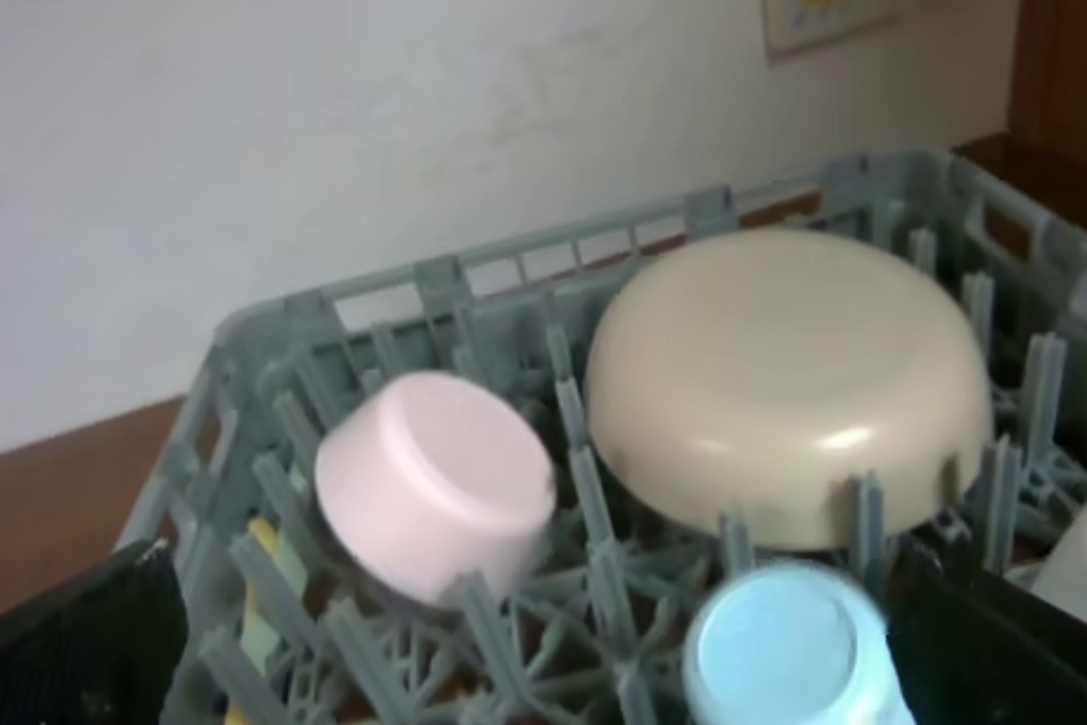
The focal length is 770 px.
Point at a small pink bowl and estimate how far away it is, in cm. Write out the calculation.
Pixel: (432, 470)
Edges: (358, 408), (525, 575)
Size in pixels = √((525 − 358)² + (575 − 408)²) = 236 px
Actual size ≈ 11.1 cm
Distance = focal length × actual size / size in pixels = 770 × 11.1 / 236 = 36.2 cm
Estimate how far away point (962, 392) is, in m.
0.34
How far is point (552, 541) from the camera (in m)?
0.41
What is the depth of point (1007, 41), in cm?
66.8
